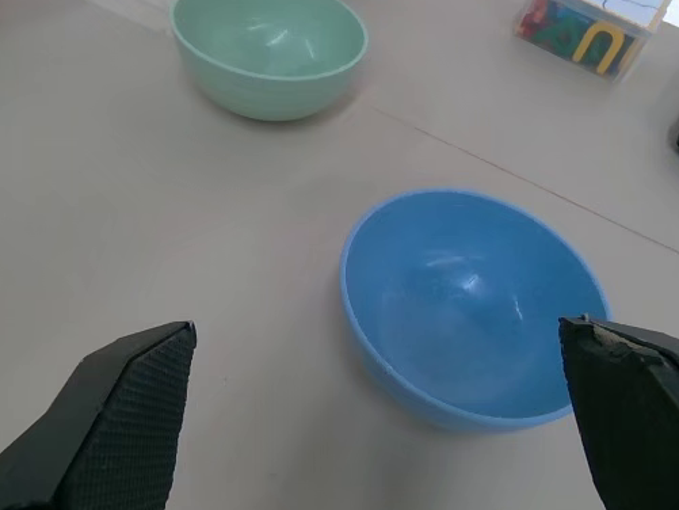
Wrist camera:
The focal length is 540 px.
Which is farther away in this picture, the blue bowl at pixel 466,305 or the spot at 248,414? The blue bowl at pixel 466,305 lies farther out.
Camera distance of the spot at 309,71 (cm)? Depth: 40.5 centimeters.
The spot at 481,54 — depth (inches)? Roughly 20.0 inches from the viewpoint.
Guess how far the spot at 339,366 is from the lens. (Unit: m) Estimated at 0.261 meters.
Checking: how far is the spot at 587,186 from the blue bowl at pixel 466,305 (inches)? Straight line: 7.2 inches.
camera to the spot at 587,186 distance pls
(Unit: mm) I'd say 408 millimeters.
